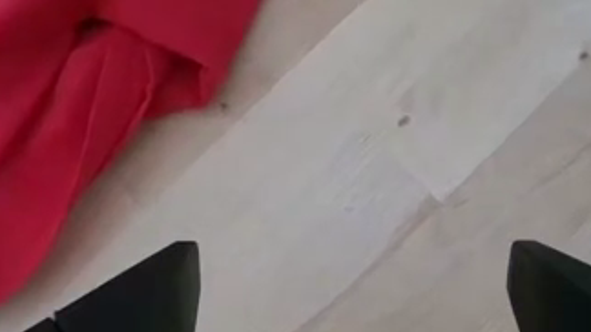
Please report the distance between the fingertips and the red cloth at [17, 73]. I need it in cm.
21.9 centimetres
